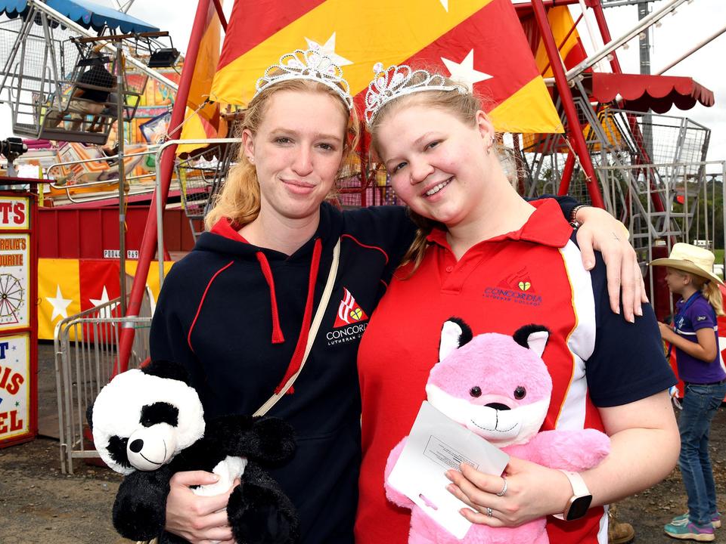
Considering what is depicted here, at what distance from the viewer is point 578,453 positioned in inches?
58.4

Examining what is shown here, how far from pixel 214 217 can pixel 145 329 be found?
13.4ft

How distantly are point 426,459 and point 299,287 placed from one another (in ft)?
2.25

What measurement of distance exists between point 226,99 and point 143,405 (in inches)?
172

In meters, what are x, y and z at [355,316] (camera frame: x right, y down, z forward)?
(-0.02, 0.13, 2.01)

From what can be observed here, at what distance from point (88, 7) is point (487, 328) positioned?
29.1ft

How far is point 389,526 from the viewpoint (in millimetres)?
1767

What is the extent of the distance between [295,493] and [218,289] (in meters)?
0.60

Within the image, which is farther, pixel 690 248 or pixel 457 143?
pixel 690 248

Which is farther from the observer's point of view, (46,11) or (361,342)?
(46,11)

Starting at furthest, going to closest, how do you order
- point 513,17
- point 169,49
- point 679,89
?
1. point 169,49
2. point 679,89
3. point 513,17

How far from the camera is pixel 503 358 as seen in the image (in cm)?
147

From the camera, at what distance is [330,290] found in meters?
2.00

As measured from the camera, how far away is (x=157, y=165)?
577cm

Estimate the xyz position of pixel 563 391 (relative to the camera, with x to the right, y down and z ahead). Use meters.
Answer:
(0.45, 0.27, 1.58)

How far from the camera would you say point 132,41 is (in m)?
12.4

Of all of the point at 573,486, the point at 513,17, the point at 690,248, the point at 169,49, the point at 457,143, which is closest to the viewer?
the point at 573,486

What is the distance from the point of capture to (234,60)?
18.5 ft

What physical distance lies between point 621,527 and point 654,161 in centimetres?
554

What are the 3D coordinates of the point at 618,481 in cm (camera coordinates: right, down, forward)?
(55, 45, 150)

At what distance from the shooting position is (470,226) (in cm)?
184

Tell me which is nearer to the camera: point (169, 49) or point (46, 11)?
point (46, 11)

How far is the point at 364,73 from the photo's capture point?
5.67 m
